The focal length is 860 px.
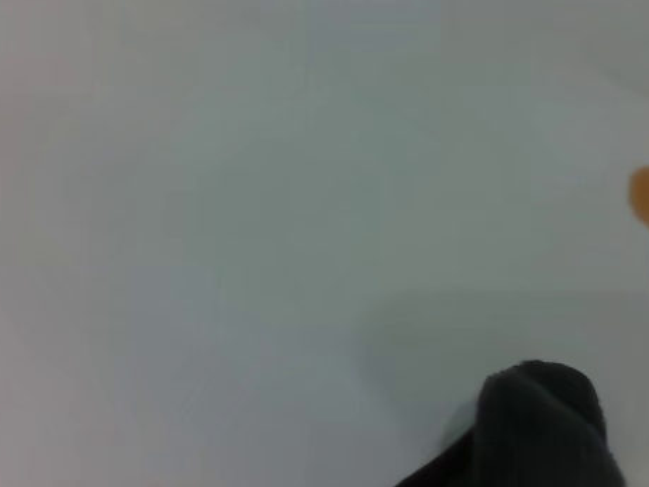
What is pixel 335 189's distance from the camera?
1.006ft

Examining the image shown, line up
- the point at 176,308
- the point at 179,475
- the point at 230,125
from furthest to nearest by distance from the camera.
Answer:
the point at 230,125
the point at 176,308
the point at 179,475

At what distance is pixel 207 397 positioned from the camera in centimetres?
24.7

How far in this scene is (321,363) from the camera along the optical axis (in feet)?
0.841

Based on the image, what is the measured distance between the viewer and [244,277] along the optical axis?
278 millimetres

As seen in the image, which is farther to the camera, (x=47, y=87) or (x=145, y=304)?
(x=47, y=87)

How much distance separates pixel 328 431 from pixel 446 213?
9.7cm

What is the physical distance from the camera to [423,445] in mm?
239

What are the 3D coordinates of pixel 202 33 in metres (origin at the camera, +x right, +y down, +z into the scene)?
(-0.052, -0.090, 0.368)

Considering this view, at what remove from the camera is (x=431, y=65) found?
35.9 cm

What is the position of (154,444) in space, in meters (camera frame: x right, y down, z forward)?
(-0.047, 0.055, 0.237)

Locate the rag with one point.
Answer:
[534, 483]

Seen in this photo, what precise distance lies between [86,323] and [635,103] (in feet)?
0.751

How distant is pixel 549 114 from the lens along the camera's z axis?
13.35 inches

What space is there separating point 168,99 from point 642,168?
0.183 metres

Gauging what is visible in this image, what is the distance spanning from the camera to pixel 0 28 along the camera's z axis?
36.4 centimetres

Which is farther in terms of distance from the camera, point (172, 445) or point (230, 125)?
point (230, 125)

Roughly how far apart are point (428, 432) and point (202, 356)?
0.070 m
